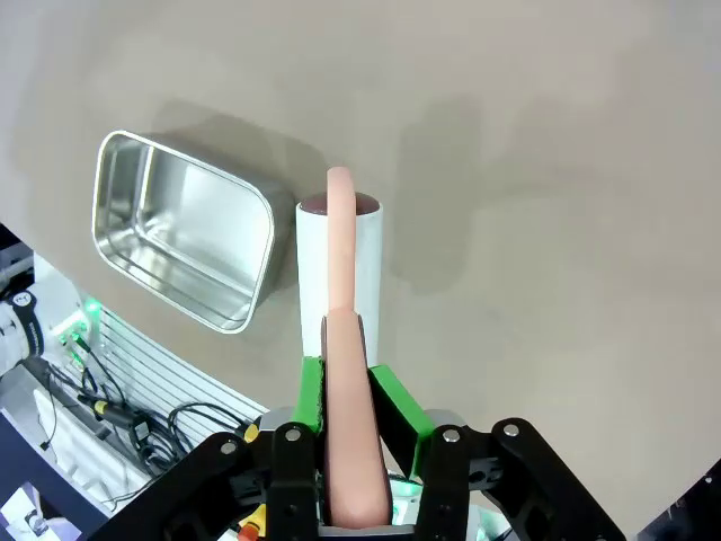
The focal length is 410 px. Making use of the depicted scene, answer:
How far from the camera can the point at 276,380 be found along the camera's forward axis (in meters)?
0.392

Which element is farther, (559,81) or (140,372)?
(140,372)

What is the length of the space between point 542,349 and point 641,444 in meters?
0.164

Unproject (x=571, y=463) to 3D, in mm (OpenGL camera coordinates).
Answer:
(206, -183, -336)

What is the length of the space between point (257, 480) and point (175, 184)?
321 millimetres

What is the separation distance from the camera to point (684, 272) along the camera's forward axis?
248 mm

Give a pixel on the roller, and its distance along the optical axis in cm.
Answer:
(340,271), 16.5 cm

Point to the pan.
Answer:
(186, 230)

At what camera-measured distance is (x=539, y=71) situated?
235 millimetres

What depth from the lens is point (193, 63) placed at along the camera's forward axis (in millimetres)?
299

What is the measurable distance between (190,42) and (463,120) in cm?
24.0

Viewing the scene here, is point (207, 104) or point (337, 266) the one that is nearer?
point (337, 266)

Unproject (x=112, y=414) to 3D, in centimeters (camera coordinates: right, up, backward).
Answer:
(-52.2, -28.6, -71.1)

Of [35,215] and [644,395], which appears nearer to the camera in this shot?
[644,395]

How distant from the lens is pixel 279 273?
0.346 meters

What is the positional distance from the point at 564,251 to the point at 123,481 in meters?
1.068

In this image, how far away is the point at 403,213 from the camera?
0.299 meters

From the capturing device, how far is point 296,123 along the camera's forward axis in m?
0.296

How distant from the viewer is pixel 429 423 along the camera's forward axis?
4.33 inches
